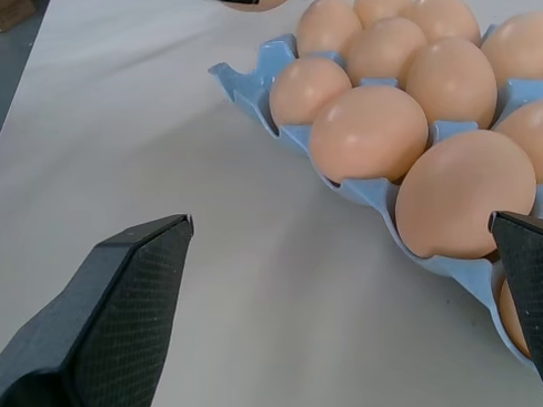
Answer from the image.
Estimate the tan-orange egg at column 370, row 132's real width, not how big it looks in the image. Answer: Just about 44mm.
